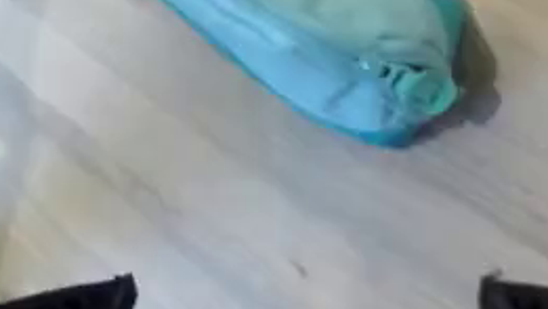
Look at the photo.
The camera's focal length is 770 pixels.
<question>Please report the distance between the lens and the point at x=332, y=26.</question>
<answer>Its depth is about 31.0 centimeters.</answer>
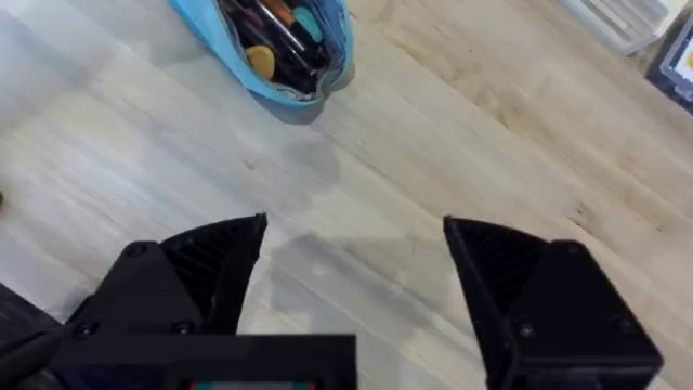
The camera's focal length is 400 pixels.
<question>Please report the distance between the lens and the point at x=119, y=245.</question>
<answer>Its depth is about 41.4 centimeters.</answer>
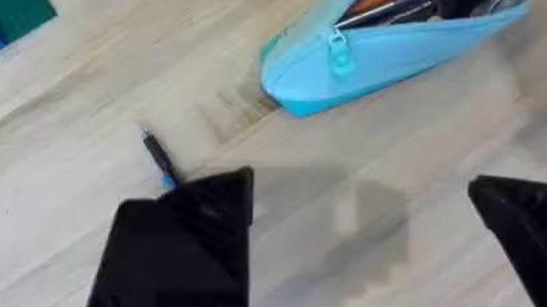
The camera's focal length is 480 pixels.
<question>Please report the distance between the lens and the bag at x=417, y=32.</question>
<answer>Its depth is about 38.1 centimeters.</answer>
